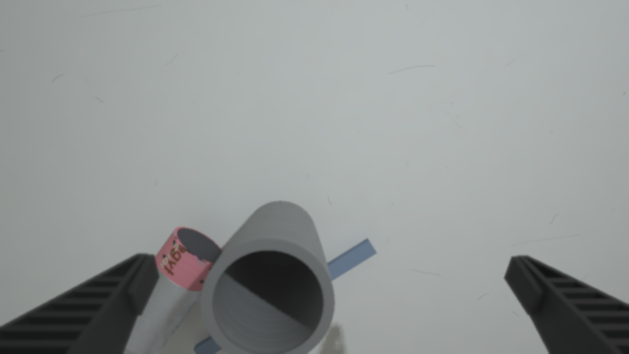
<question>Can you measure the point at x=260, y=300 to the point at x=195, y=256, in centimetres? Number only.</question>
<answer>4.1</answer>
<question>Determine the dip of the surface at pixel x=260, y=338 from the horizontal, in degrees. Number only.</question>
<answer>89</answer>
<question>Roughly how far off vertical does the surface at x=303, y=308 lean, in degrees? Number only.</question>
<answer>1</answer>
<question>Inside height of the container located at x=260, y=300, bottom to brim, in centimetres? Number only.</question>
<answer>8.2</answer>
